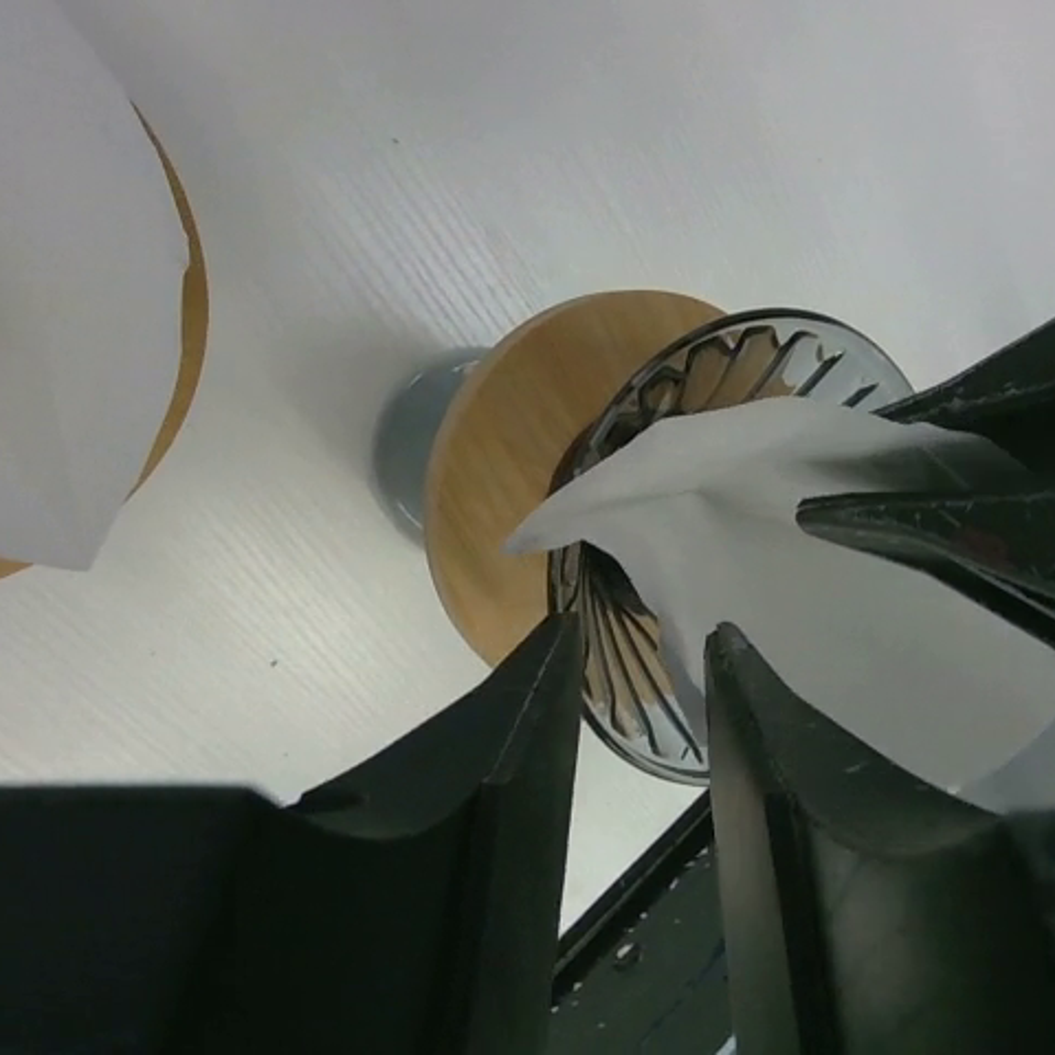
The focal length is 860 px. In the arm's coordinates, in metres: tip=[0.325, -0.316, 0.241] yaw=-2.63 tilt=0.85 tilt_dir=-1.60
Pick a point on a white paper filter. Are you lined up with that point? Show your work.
White paper filter: at (53, 242)
Going straight down, the gripper lands at: (483, 558)
Gap right in the image: about -0.081 m
Gap up in the image: about 0.063 m
Image right, in the arm's axes = (cos(yaw), sin(yaw)) = (cos(-2.63), sin(-2.63)) = (-0.872, -0.490)
Image up, in the arm's axes = (-sin(yaw), cos(yaw)) = (0.490, -0.872)
Move = gap right * image right + gap up * image up = -0.081 * (-0.872, -0.490) + 0.063 * (0.490, -0.872) = (0.102, -0.015) m
Goal = tip + move = (0.325, -0.316) + (0.102, -0.015) = (0.427, -0.331) m
Length of the move = sqrt(0.102^2 + (-0.015)^2) = 0.103 m
Lined up (within 0.02 m)? 0.103 >= 0.02, so no
